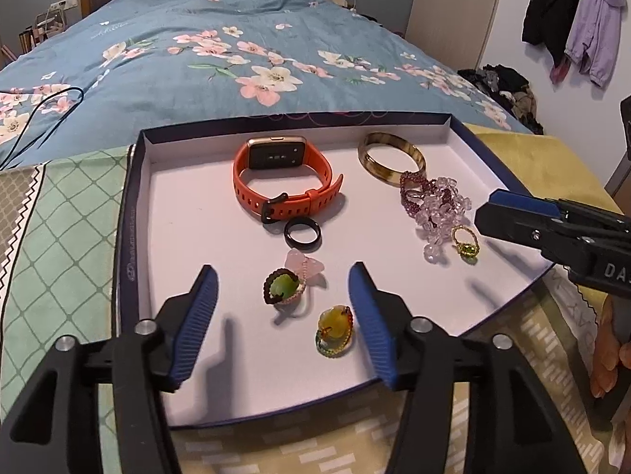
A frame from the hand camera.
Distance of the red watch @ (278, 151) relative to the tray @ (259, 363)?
It's about 139 mm.
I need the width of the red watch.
Around 68 mm across.
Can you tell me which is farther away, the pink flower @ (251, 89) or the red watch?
The pink flower is further away.
